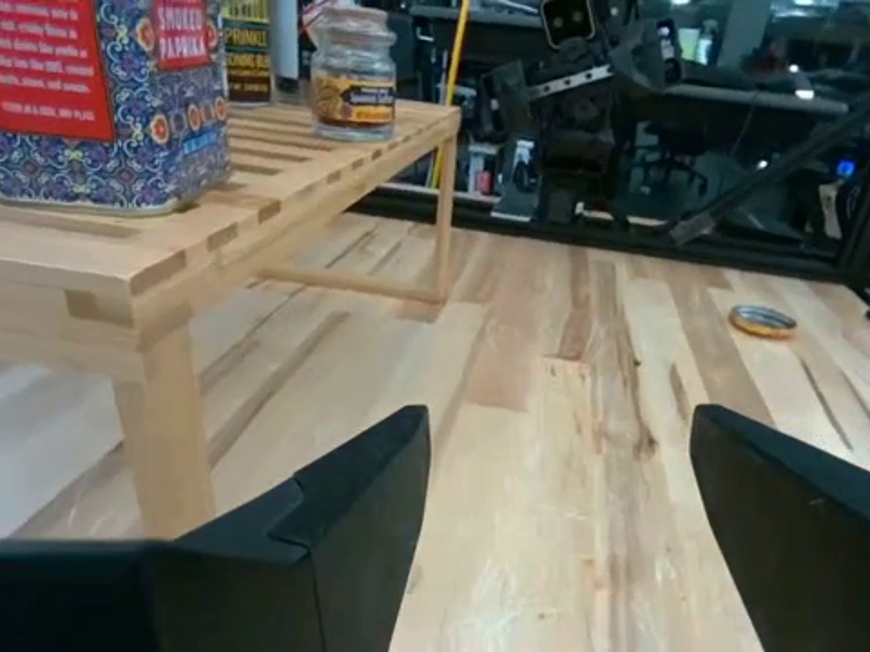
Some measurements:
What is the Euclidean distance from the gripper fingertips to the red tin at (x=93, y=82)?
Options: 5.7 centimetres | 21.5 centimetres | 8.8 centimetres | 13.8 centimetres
13.8 centimetres
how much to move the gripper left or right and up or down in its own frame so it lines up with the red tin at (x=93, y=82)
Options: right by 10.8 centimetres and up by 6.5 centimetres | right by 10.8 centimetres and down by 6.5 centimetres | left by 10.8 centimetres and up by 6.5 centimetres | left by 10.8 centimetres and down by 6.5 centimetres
left by 10.8 centimetres and up by 6.5 centimetres
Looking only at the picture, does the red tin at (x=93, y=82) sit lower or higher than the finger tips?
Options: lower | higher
higher
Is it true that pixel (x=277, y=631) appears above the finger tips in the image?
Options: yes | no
no
